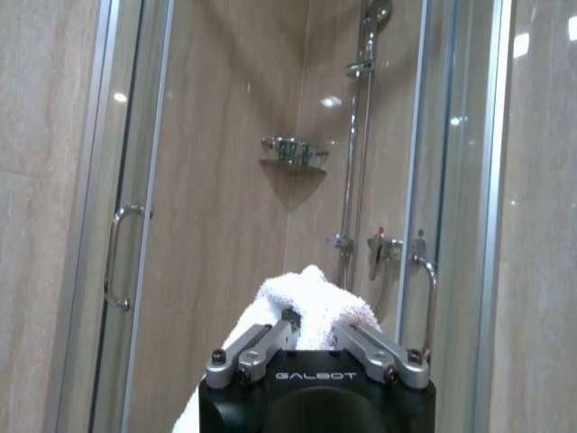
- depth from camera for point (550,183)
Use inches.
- about 27 inches
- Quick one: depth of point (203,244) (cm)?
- about 110 centimetres
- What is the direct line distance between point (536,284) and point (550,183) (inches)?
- about 7 inches
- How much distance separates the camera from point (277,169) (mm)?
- about 1323 millimetres
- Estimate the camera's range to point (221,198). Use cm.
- about 114 centimetres
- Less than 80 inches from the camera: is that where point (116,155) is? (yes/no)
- yes
